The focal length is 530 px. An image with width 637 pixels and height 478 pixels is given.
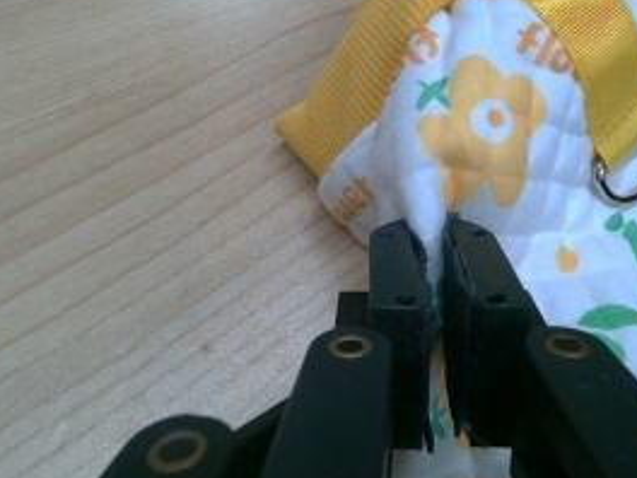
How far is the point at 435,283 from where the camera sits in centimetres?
8.8

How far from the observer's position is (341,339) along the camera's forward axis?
0.071m

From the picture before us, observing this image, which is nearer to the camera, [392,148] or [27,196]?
[392,148]

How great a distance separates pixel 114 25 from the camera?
0.164 meters

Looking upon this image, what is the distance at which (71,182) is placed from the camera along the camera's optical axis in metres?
0.139

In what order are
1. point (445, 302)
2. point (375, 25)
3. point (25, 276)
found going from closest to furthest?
1. point (445, 302)
2. point (375, 25)
3. point (25, 276)

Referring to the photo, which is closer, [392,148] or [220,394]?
[392,148]

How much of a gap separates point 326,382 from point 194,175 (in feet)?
0.307

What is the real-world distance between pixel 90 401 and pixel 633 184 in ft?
0.413

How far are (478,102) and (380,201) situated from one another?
26 millimetres

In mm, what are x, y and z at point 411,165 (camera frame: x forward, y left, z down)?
(87, -16, -12)

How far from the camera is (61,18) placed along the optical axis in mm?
163

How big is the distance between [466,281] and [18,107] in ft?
0.431

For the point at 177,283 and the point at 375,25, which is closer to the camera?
the point at 375,25

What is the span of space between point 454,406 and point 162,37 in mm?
140

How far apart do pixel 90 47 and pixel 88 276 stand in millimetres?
73

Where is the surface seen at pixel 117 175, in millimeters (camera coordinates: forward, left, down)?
(142, 52, -17)

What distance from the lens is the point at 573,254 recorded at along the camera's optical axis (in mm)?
95

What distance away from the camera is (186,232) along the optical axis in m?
0.136

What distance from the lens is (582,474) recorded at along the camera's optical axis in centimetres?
5.0

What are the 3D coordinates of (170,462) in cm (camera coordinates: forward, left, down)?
(5.7, 1.5, 2.3)

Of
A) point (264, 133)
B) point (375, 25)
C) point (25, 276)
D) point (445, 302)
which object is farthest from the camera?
point (264, 133)

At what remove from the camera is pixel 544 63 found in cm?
8.7
